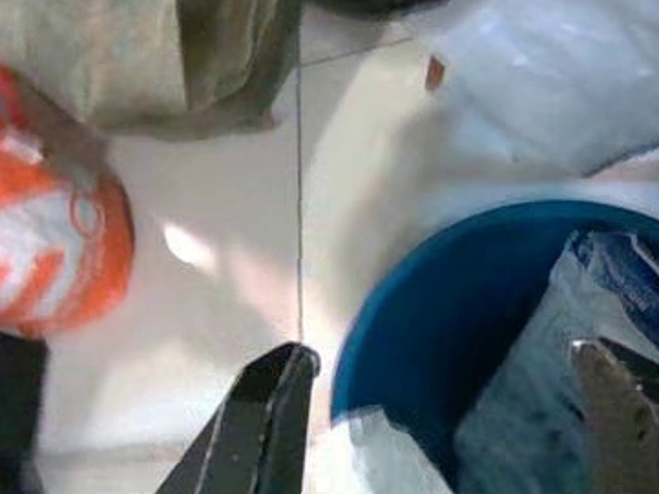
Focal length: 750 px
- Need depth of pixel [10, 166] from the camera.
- 0.803 metres
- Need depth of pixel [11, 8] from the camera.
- 0.739 metres
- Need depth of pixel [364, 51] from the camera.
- 1.022 metres
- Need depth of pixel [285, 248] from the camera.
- 0.933 metres
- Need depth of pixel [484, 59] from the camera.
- 0.610 metres
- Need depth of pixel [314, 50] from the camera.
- 1.051 metres
